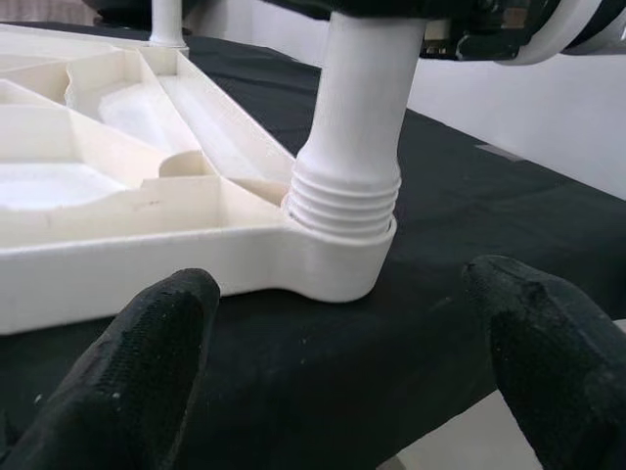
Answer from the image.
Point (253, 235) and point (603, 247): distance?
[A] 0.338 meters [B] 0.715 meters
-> [A] 0.338 meters
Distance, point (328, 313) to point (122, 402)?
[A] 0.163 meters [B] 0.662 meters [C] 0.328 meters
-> [A] 0.163 meters
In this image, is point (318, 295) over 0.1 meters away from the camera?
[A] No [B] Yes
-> [B] Yes
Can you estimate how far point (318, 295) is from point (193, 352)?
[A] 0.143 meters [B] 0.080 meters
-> [A] 0.143 meters
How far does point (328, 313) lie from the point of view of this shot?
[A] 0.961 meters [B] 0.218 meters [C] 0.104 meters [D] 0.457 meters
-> [B] 0.218 meters
